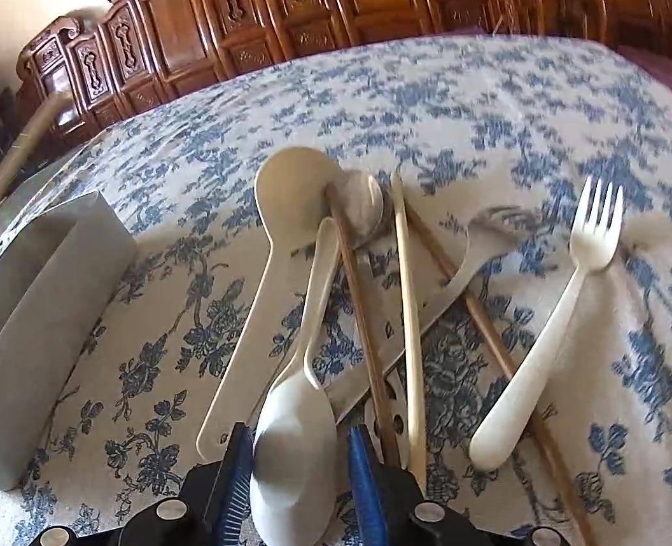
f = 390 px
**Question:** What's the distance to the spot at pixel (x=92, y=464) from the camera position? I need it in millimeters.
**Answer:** 141 mm

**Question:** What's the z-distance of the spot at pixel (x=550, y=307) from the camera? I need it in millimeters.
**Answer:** 146 mm

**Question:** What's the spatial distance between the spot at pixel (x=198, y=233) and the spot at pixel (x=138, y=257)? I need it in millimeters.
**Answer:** 51 mm

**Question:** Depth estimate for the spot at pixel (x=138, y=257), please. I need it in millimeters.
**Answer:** 258 mm

